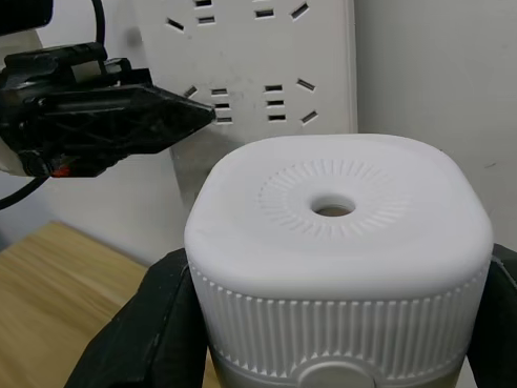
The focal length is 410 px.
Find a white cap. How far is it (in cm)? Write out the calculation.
Location: (338, 248)
Opposite edges: (194, 283), (483, 283)
Size in the image = 483 - 194 = 289 px
True size ≈ 5.0 cm
Depth = focal length · true size / size in the image = 410 · 5.0 / 289 = 7.1 cm
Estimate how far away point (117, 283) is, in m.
0.46
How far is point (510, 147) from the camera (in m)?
0.19
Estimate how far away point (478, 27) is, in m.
0.17
